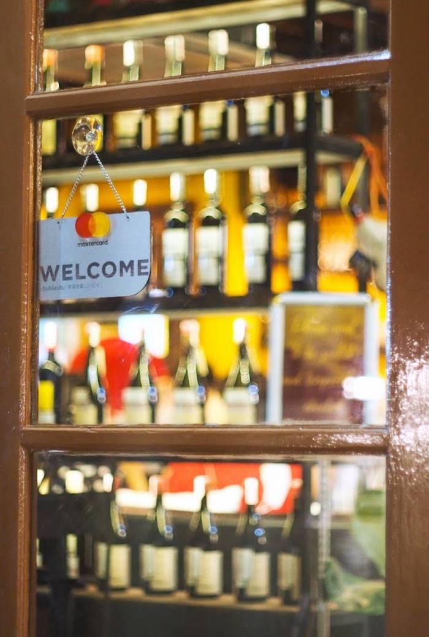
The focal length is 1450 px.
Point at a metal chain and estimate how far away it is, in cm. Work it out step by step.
Position in the image: (106, 179)
Edge pixels: (73, 185), (114, 186)
Span in the image = √((114 - 73)² + (186 - 185)²) = 41 px
Real span ≈ 5.7 cm
Distance = focal length · real span / span in the image = 1450 · 5.7 / 41 = 201.6 cm
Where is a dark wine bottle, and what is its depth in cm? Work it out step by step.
Position in the image: (258, 234)
Edge pixels: (258, 166), (258, 292)
Span in the image = 292 - 166 = 126 px
Real span ≈ 29.6 cm
Distance = focal length · real span / span in the image = 1450 · 29.6 / 126 = 340.6 cm
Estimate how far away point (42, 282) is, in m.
1.961
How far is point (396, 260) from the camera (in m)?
1.784
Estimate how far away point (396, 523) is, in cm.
176.7
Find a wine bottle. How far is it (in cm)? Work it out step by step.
Position in the image: (211, 239)
Edge pixels: (211, 168), (211, 294)
Span in the image = 294 - 168 = 126 px
Real span ≈ 29.5 cm
Distance = focal length · real span / span in the image = 1450 · 29.5 / 126 = 339.5 cm
